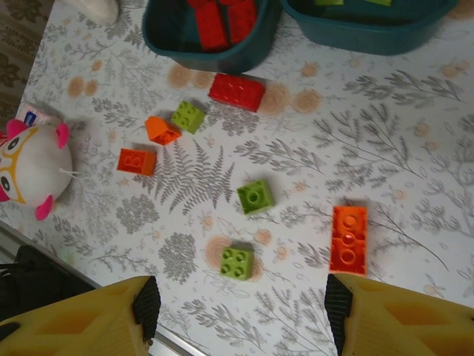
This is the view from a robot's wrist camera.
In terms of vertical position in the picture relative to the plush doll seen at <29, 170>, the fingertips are further down.
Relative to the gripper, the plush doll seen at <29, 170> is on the left.
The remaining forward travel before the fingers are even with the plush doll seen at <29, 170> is 294 millimetres.
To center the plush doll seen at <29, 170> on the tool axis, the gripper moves 288 millimetres left and 87 millimetres down.
